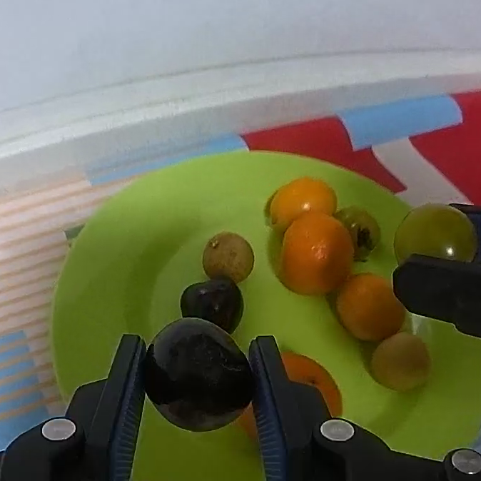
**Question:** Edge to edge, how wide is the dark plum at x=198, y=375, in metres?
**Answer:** roughly 0.026 m

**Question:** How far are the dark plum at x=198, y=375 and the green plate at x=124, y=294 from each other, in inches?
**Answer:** About 4.4 in.

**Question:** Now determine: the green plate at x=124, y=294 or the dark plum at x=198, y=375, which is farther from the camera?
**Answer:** I think the green plate.

